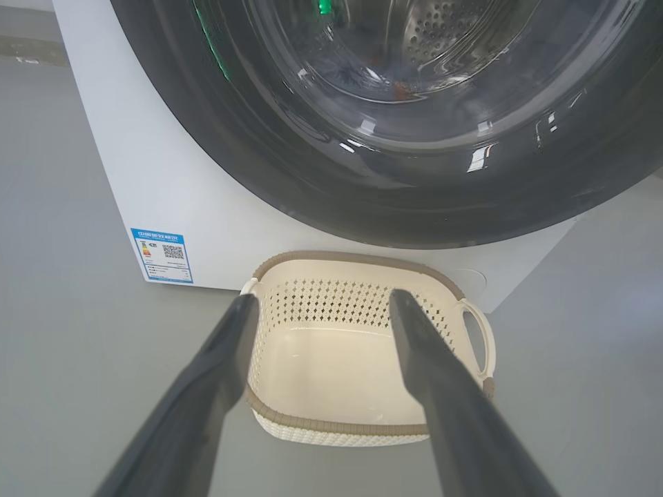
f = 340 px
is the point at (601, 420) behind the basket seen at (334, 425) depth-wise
yes
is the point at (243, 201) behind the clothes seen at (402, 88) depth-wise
yes
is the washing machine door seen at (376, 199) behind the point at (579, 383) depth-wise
no
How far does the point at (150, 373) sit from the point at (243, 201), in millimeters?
251
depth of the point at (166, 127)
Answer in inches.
12.4
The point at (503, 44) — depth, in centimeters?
28.6
